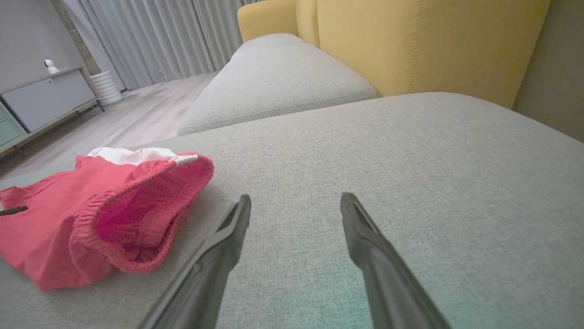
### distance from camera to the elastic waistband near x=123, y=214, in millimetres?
I'd say 158 millimeters.

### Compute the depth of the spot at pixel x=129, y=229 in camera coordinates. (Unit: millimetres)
It's roughly 156 millimeters from the lens.

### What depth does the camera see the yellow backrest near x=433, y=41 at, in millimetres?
Depth: 448 millimeters.

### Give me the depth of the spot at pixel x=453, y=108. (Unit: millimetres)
Maybe 324 millimeters.

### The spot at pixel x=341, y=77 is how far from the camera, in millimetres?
I'd estimate 625 millimeters.

